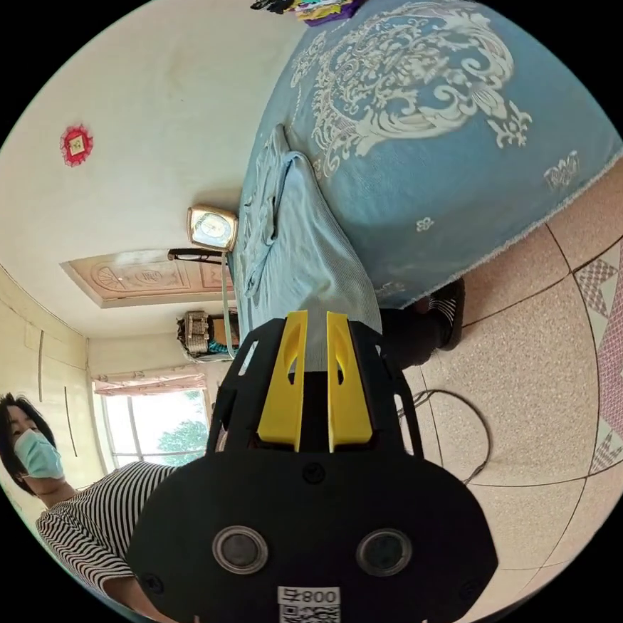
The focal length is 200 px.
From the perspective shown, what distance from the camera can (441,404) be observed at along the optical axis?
0.634m

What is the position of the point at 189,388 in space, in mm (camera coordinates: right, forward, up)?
(-2070, 2871, -1282)

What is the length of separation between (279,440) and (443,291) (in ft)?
2.230

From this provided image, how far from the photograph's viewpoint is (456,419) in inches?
22.40

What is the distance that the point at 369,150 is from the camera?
18.5cm

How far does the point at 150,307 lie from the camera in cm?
221.6

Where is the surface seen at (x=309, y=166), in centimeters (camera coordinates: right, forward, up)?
(-0.4, 32.4, 27.5)

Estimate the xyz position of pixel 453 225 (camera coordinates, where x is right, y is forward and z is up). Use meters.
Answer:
(0.184, 0.208, 0.114)

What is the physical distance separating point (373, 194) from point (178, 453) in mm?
4336

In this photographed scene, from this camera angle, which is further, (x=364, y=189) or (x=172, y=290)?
(x=172, y=290)

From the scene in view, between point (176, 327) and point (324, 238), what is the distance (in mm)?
3538

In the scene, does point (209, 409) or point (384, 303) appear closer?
point (384, 303)

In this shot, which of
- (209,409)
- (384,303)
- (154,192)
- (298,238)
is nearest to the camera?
(298,238)

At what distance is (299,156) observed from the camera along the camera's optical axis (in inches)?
13.63

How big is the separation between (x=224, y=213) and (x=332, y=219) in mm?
1284

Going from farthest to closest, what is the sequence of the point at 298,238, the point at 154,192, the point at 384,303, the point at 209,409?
the point at 209,409 → the point at 154,192 → the point at 384,303 → the point at 298,238

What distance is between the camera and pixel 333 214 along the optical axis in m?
0.264

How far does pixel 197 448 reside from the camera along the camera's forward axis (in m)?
2.744

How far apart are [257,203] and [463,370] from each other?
1.035 meters

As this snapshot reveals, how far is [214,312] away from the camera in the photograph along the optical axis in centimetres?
284.9

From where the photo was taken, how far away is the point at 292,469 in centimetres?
4.4

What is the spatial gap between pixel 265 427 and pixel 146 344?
400.4cm

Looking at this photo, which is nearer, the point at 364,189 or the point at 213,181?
the point at 364,189
